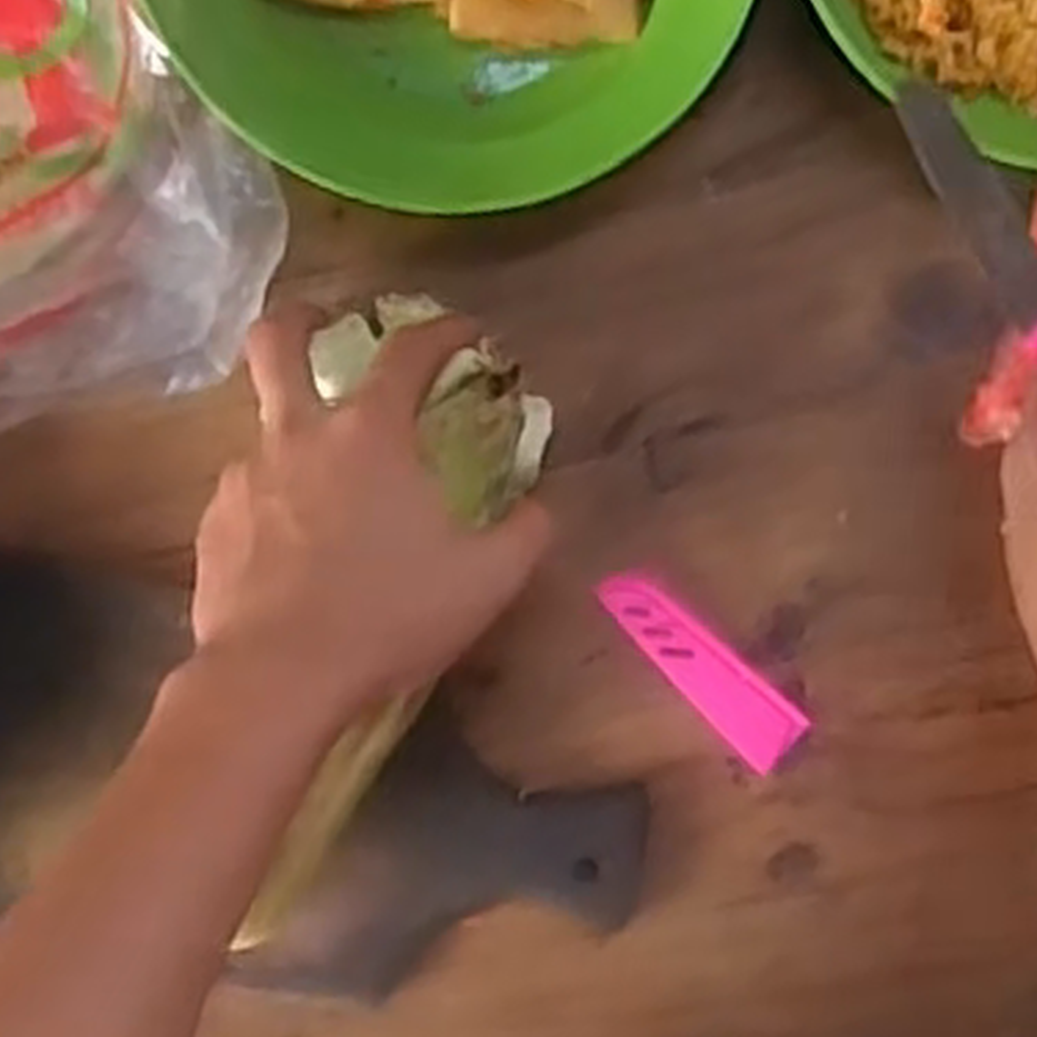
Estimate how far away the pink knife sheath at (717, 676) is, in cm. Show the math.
Opposite edges: (610, 576), (784, 762)
True span ≈ 9.2 cm
Span in pixels = √((784 - 610)² + (762 - 576)²) = 255 px
Focal length ≈ 1570 px
Depth = focal length × true span / span in pixels = 1570 × 9.2 / 255 = 56.6 cm
